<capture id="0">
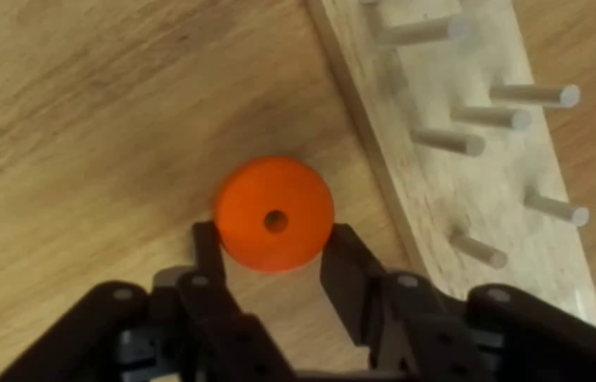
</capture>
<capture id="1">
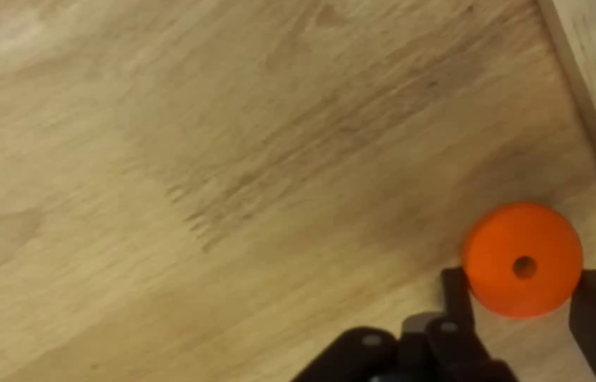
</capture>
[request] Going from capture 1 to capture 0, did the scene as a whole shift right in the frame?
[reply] no
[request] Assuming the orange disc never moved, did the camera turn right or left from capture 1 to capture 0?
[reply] right
